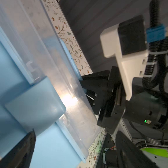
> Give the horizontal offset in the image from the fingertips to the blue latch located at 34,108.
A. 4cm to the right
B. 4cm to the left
B. 4cm to the left
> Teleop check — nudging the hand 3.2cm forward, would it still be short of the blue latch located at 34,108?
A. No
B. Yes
A. No
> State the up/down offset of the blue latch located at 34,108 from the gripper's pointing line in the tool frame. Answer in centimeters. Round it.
2cm up
